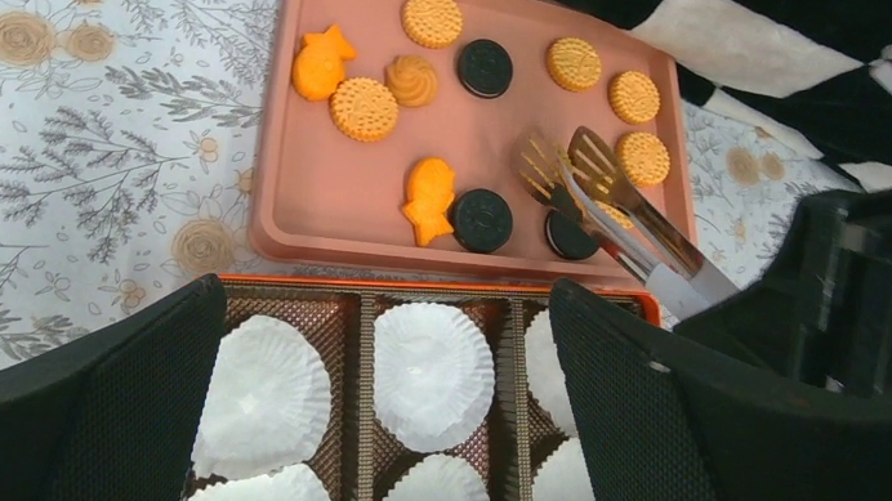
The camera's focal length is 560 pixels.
[request] Quick one: left or right to line the gripper up with the cookies?
[reply] Right.
[request] Would the pink tray at (362, 180) be too far for the gripper if its fingertips can move just 20 inches? (yes/no)
[reply] No.
[request] Image-space vertical direction needed to move the cookies onto the pink tray at (362, 180): up or down?
[reply] Down.
[request] gripper goes 30 inches forward, fingertips past the cookies? (yes/no)
[reply] Yes.
